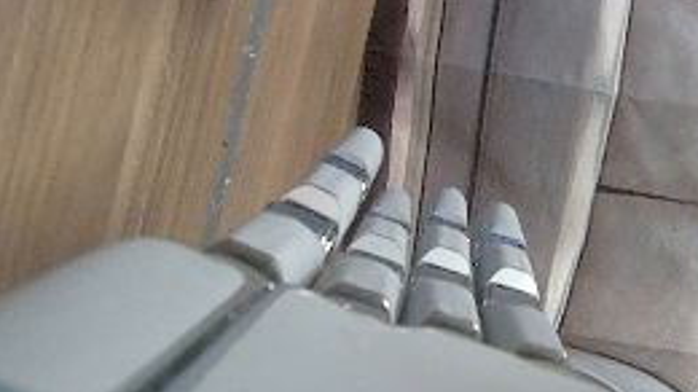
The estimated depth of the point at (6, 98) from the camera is 8 in.
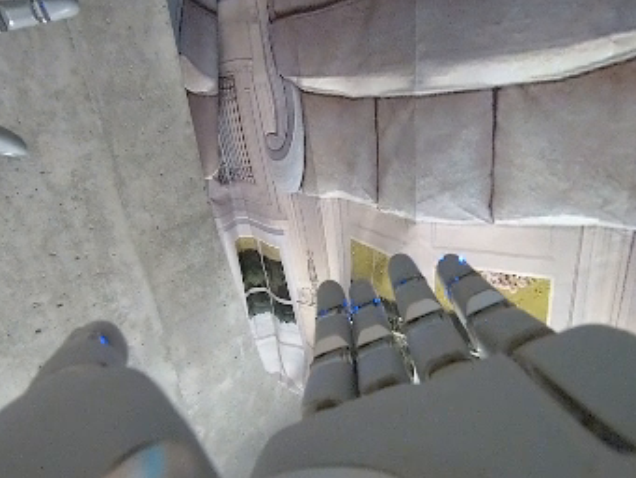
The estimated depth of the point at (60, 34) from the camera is 27 in.
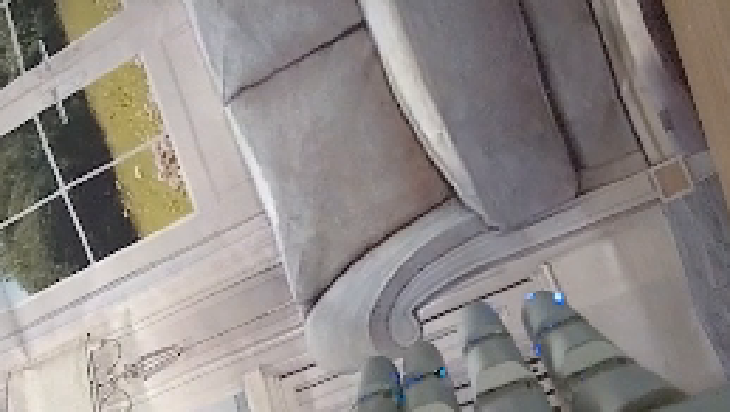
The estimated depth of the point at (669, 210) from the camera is 20 in.
